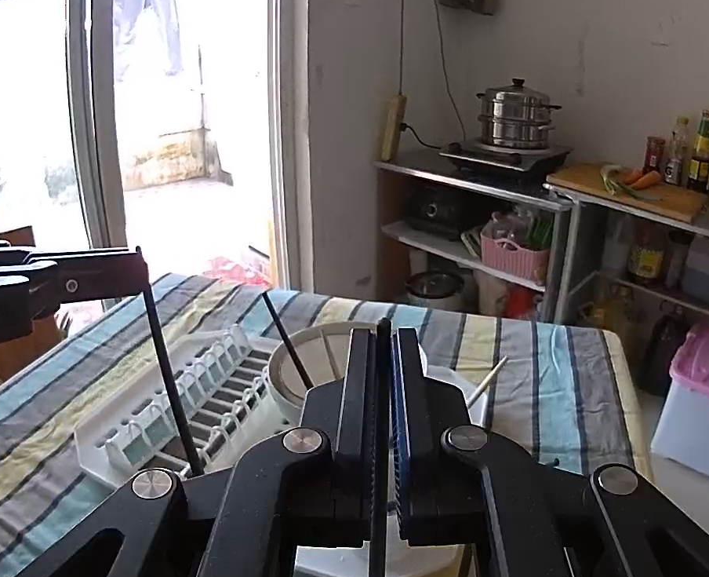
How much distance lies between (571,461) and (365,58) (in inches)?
56.34

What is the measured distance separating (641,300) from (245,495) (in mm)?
1724

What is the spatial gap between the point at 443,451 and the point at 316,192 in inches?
61.05

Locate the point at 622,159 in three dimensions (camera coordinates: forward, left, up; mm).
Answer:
(1452, -933, 424)

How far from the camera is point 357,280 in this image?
1.870 metres

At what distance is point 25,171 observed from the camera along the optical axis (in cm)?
107.9

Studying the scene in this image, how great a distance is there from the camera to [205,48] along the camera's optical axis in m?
2.997

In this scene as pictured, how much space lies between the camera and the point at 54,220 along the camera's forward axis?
1187 mm

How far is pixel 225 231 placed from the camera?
2852 mm

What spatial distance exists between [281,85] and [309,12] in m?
0.256

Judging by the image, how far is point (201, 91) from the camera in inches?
122.16

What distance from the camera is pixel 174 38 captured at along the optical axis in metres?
2.610

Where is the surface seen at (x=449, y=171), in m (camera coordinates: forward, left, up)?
(1.521, -0.311, 0.378)

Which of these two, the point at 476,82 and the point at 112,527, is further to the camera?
the point at 476,82

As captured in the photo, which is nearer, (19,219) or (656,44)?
(19,219)

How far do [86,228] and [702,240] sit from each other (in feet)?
6.078

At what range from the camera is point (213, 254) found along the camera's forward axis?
251.1 centimetres

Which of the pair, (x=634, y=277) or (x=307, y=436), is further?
(x=634, y=277)

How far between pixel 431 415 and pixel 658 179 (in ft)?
4.897

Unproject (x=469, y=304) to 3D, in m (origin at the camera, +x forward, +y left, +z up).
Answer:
(1.841, -0.443, -0.066)

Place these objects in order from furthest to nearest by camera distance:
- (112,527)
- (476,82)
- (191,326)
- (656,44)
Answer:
(476,82) > (656,44) > (191,326) > (112,527)

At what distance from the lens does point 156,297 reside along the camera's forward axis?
750 millimetres

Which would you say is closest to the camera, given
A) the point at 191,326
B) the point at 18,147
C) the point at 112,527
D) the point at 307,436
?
the point at 112,527
